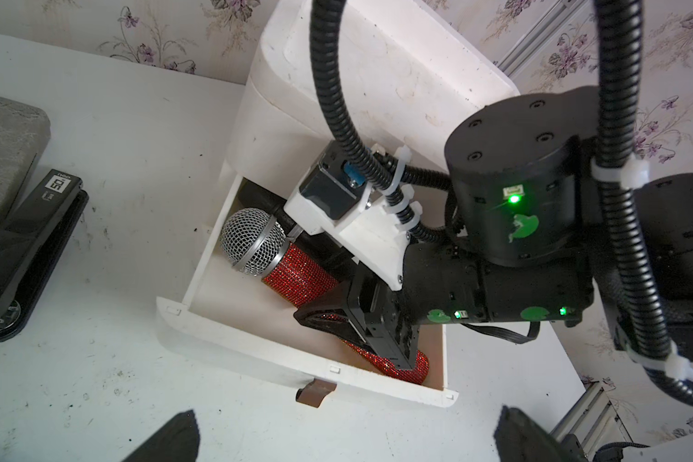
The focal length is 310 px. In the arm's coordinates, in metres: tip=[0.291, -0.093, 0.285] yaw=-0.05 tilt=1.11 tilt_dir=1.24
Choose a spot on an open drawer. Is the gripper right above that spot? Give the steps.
Open drawer: at (249, 341)
Where the gripper would land: (212, 449)
Error right in the picture ≈ -0.013 m (measured in the arm's xy plane; from this camera angle, the point appears right of the landing spot)
Error up in the picture ≈ 0.053 m
Picture right, in the arm's axes = (cos(yaw), sin(yaw)) = (cos(-0.05), sin(-0.05)) = (0.999, -0.050)
Picture up, in the arm's axes = (-sin(yaw), cos(yaw)) = (0.050, 0.999)
Move = error right * picture right + error up * picture up = -0.013 * (0.999, -0.050) + 0.053 * (0.050, 0.999) = (-0.010, 0.054) m
Target = tip + move = (0.291, -0.093) + (-0.010, 0.054) = (0.281, -0.039) m
Distance to move = sqrt((-0.010)^2 + 0.054^2) = 0.055 m
Lined up (within 0.02 m)? 0.055 >= 0.02, so no
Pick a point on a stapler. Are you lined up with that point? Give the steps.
Stapler: at (19, 261)
Where the gripper would land: (212, 449)
Error right in the picture ≈ -0.180 m
Error up in the picture ≈ 0.116 m
Picture right, in the arm's axes = (cos(yaw), sin(yaw)) = (cos(-0.05), sin(-0.05)) = (0.999, -0.050)
Picture up, in the arm's axes = (-sin(yaw), cos(yaw)) = (0.050, 0.999)
Move = error right * picture right + error up * picture up = -0.180 * (0.999, -0.050) + 0.116 * (0.050, 0.999) = (-0.174, 0.125) m
Target = tip + move = (0.291, -0.093) + (-0.174, 0.125) = (0.117, 0.032) m
Distance to move = sqrt((-0.174)^2 + 0.125^2) = 0.214 m
Lined up (within 0.02 m)? 0.214 >= 0.02, so no
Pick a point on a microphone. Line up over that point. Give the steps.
Microphone: at (291, 274)
Where the gripper would land: (212, 449)
Error right in the picture ≈ 0.014 m
Error up in the picture ≈ 0.113 m
Picture right, in the arm's axes = (cos(yaw), sin(yaw)) = (cos(-0.05), sin(-0.05)) = (0.999, -0.050)
Picture up, in the arm's axes = (-sin(yaw), cos(yaw)) = (0.050, 0.999)
Move = error right * picture right + error up * picture up = 0.014 * (0.999, -0.050) + 0.113 * (0.050, 0.999) = (0.020, 0.112) m
Target = tip + move = (0.291, -0.093) + (0.020, 0.112) = (0.311, 0.019) m
Distance to move = sqrt(0.020^2 + 0.112^2) = 0.114 m
Lined up before moving (within 0.02 m)? 0.114 >= 0.02, so no
